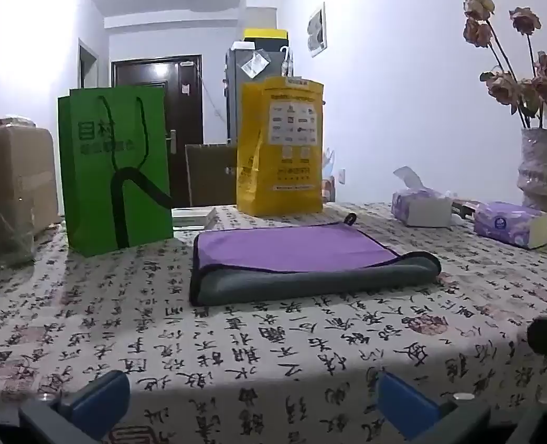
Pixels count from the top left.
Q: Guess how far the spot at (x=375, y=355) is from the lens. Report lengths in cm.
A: Roughly 29.1 cm.
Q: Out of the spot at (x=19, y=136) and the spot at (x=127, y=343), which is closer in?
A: The spot at (x=127, y=343).
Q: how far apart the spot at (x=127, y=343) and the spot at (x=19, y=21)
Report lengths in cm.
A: Roughly 335.5 cm.
